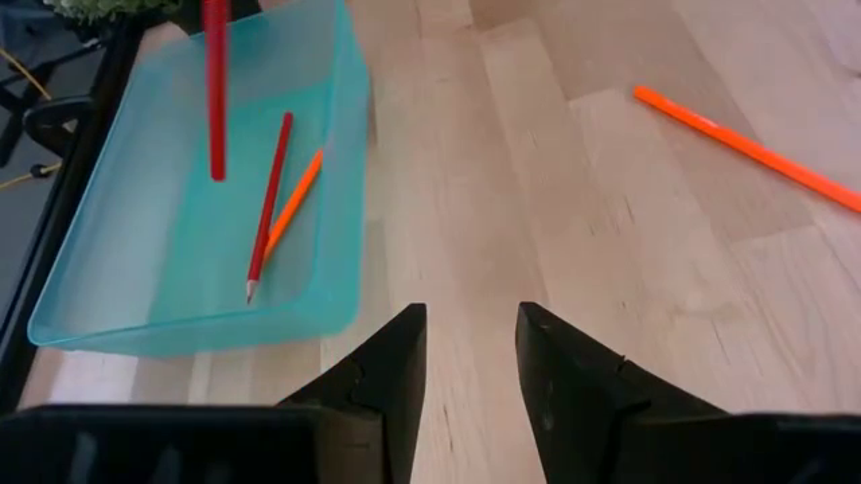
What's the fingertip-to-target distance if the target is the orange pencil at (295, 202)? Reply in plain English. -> Measured from the fingertips, the orange pencil at (295, 202) is 243 millimetres away.
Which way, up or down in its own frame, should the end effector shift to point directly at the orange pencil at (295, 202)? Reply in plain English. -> For pointing at the orange pencil at (295, 202), the required vertical shift in the gripper frame is down.
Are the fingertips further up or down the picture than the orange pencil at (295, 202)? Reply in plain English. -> In the picture, the fingertips appear further down.
